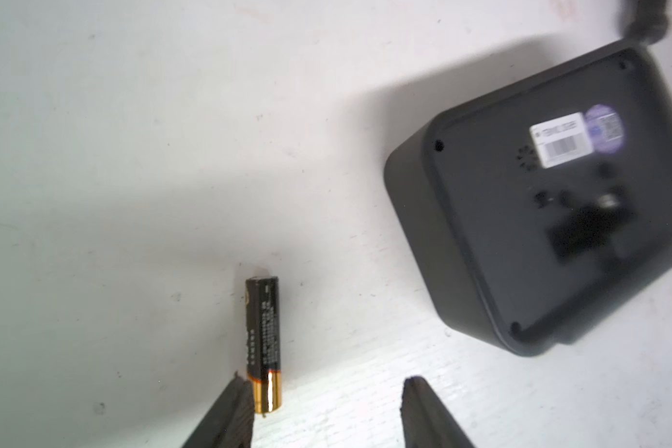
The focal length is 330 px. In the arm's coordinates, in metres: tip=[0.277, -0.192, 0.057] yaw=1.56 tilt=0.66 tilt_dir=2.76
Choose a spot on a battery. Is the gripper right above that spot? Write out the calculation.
Battery: pixel (264, 344)
Going straight down, the gripper lands at: (299, 344)
Error right in the picture ≈ -0.016 m
Error up in the picture ≈ 0.004 m
Picture right, in the arm's axes = (cos(yaw), sin(yaw)) = (cos(1.56), sin(1.56)) = (0.011, 1.000)
Picture up, in the arm's axes = (-sin(yaw), cos(yaw)) = (-1.000, 0.011)
Move = error right × picture right + error up × picture up = -0.016 × (0.011, 1.000) + 0.004 × (-1.000, 0.011) = (-0.004, -0.016) m
Goal = tip + move = (0.277, -0.192) + (-0.004, -0.016) = (0.273, -0.208) m
Distance to move = √((-0.004)² + (-0.016)²) = 0.016 m
Lined up (within 0.02 m)? 0.016 < 0.02, so yes
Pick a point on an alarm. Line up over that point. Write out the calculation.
Alarm: pixel (551, 202)
Going straight down, the gripper lands at: (299, 344)
Error right in the picture ≈ 0.106 m
Error up in the picture ≈ 0.059 m
Picture right, in the arm's axes = (cos(yaw), sin(yaw)) = (cos(1.56), sin(1.56)) = (0.011, 1.000)
Picture up, in the arm's axes = (-sin(yaw), cos(yaw)) = (-1.000, 0.011)
Move = error right × picture right + error up × picture up = 0.106 × (0.011, 1.000) + 0.059 × (-1.000, 0.011) = (-0.058, 0.107) m
Goal = tip + move = (0.277, -0.192) + (-0.058, 0.107) = (0.219, -0.085) m
Distance to move = √((-0.058)² + 0.107²) = 0.122 m
Lined up already (within 0.02 m)? 0.122 ≥ 0.02, so no
